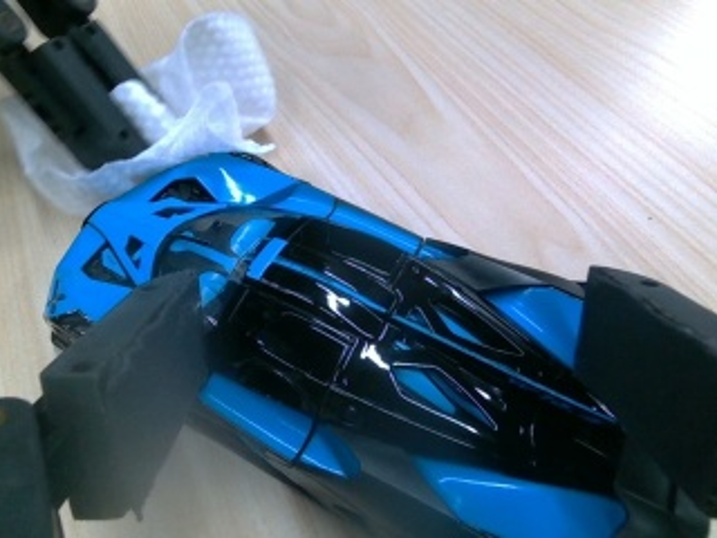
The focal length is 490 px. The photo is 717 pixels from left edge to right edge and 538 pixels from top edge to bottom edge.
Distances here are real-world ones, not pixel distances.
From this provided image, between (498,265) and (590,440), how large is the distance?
0.136ft

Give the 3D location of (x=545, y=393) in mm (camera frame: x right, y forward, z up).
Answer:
(36, 94, -24)

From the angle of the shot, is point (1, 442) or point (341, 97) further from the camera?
point (341, 97)

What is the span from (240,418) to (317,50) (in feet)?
0.56

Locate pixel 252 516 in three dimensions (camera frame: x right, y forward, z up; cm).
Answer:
(-2.4, 10.7, -5.5)

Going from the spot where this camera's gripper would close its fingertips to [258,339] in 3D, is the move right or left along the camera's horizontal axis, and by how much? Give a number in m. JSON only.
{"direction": "left", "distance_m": 0.026}

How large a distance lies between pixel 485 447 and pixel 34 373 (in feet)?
0.37

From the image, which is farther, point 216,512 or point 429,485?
point 216,512

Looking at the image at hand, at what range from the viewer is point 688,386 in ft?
0.21

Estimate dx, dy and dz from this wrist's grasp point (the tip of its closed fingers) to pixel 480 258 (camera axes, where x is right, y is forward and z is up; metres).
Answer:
(0.023, 0.003, 0.009)

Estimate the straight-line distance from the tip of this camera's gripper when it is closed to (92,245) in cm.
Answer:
7.8

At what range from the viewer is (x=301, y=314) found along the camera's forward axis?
0.318 ft

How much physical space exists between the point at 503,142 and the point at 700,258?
74 mm

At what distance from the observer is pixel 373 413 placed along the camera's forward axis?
0.299ft

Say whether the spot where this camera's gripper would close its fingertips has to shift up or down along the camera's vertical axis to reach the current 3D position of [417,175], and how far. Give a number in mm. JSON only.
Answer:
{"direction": "up", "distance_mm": 38}

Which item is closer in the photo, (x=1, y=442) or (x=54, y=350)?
(x=1, y=442)

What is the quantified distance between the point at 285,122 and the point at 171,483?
130 mm

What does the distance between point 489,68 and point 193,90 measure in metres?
0.12

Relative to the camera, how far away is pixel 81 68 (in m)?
0.13

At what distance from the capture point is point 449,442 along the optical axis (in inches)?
3.55

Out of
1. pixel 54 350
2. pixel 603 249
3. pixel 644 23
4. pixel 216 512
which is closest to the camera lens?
pixel 216 512

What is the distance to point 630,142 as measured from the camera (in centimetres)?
18.2

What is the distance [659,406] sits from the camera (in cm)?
6.8

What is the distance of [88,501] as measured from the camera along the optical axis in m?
0.06

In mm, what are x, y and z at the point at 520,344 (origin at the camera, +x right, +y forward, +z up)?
(34, 102, -16)

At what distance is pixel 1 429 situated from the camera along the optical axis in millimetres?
54

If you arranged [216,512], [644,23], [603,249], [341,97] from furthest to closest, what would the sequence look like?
[644,23], [341,97], [603,249], [216,512]
